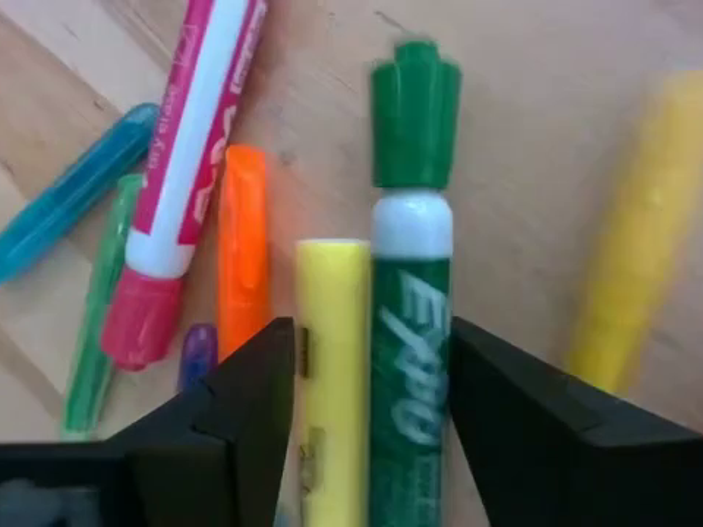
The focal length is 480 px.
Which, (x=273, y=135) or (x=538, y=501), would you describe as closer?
(x=538, y=501)

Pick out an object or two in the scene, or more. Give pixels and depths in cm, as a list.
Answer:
- green marker [410, 278]: 8.9 cm
- yellow marker [331, 375]: 9.7 cm

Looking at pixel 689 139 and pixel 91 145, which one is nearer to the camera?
pixel 689 139

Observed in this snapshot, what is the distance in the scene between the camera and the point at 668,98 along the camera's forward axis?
0.089m

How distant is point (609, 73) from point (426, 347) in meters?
0.062

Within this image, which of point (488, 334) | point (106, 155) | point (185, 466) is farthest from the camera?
point (106, 155)

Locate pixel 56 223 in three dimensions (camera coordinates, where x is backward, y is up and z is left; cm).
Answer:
(-13.0, 1.1, 8.3)

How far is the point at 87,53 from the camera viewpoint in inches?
4.98

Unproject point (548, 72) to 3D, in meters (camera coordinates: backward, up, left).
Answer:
(-0.095, 0.038, -0.039)

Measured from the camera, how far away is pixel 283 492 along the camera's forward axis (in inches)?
4.80

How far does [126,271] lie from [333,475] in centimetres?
6.9

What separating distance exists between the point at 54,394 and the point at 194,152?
3.48 inches

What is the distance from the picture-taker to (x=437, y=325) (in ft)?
0.298

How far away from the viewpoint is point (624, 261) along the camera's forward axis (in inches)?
3.60

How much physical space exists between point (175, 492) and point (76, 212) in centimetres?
11.1

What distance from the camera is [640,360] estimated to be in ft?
0.307

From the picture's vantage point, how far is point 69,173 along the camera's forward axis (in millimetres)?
126

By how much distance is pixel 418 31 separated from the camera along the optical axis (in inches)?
3.97
